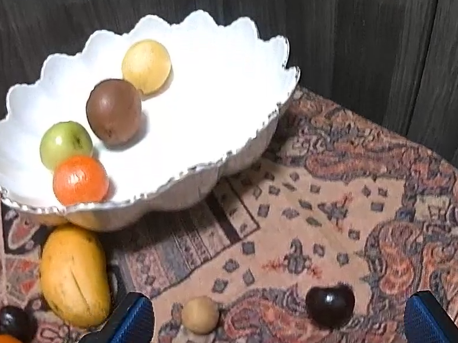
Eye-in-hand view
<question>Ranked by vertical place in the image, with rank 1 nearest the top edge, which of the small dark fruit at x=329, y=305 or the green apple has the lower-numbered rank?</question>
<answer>the green apple</answer>
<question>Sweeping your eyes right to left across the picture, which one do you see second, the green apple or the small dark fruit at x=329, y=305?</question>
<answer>the green apple</answer>
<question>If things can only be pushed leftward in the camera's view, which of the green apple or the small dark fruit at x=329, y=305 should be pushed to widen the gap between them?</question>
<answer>the green apple</answer>
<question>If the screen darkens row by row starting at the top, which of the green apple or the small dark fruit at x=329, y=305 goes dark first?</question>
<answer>the green apple</answer>
